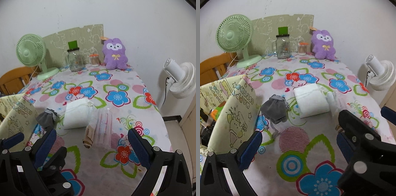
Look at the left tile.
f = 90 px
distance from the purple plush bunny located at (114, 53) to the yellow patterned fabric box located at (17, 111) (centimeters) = 49.8
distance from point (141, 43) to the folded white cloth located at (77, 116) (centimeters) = 62.0
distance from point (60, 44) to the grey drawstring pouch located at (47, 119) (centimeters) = 57.1
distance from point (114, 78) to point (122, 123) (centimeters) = 24.2
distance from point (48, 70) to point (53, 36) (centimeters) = 25.9
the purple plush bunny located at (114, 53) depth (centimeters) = 46.3
